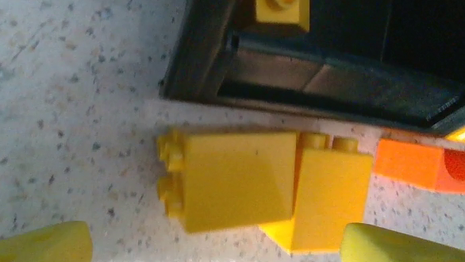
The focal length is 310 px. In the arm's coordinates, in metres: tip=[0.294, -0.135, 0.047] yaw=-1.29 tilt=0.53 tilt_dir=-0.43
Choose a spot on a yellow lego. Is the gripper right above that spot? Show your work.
Yellow lego: pixel (229, 180)
Where the gripper would land: (210, 232)
Error right in the picture ≈ 0.007 m
Error up in the picture ≈ 0.016 m
Picture right, in the arm's axes = (cos(yaw), sin(yaw)) = (cos(-1.29), sin(-1.29)) = (0.277, -0.961)
Picture up, in the arm's axes = (-sin(yaw), cos(yaw)) = (0.961, 0.277)
Move = error right · picture right + error up · picture up = 0.007 · (0.277, -0.961) + 0.016 · (0.961, 0.277) = (0.017, -0.002) m
New position = tip + move = (0.294, -0.135) + (0.017, -0.002) = (0.311, -0.137) m
Length of the move = √(0.017² + (-0.002)²) = 0.017 m
Lined up (within 0.02 m)? 0.017 < 0.02, so yes
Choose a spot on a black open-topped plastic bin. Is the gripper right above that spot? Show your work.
Black open-topped plastic bin: pixel (402, 50)
Where the gripper would land: (210, 232)
Error right in the picture ≈ 0.099 m
Error up in the picture ≈ 0.064 m
Picture right, in the arm's axes = (cos(yaw), sin(yaw)) = (cos(-1.29), sin(-1.29)) = (0.277, -0.961)
Picture up, in the arm's axes = (-sin(yaw), cos(yaw)) = (0.961, 0.277)
Move = error right · picture right + error up · picture up = 0.099 · (0.277, -0.961) + 0.064 · (0.961, 0.277) = (0.089, -0.077) m
New position = tip + move = (0.294, -0.135) + (0.089, -0.077) = (0.383, -0.212) m
Length of the move = √(0.089² + (-0.077)²) = 0.118 m
Lined up (within 0.02 m)? 0.118 ≥ 0.02, so no
